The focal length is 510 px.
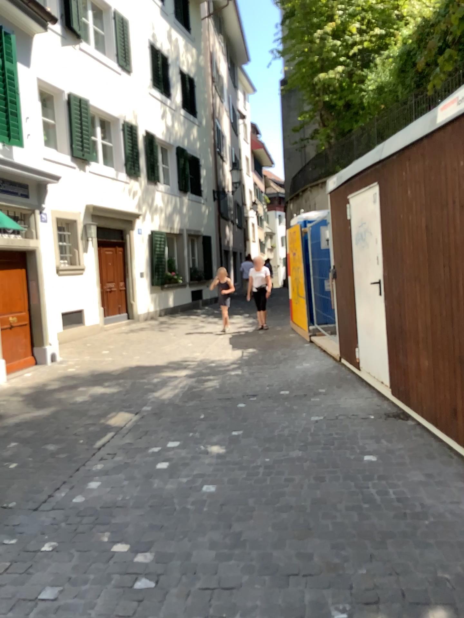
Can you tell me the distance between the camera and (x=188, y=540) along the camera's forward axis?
2.82m

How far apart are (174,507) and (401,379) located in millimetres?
2386

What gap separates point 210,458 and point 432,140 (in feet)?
9.42

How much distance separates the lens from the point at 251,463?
150 inches

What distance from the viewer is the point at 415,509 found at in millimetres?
2961

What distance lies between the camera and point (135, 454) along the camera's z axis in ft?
13.9

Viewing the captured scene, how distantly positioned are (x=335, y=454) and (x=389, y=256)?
6.13 feet

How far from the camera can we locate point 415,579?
7.70 feet

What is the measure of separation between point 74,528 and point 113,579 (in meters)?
0.65

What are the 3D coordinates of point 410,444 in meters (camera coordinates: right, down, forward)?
(1.38, 1.06, 3.93)

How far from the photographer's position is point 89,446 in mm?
4480

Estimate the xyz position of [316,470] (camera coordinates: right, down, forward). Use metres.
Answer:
(0.59, 1.16, 3.59)

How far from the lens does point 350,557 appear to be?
2.55m

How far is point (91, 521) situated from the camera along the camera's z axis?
124 inches

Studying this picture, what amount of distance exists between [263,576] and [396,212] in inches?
122

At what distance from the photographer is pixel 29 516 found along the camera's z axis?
329 centimetres

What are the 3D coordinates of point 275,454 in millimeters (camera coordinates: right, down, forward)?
(334, 1152, 3971)
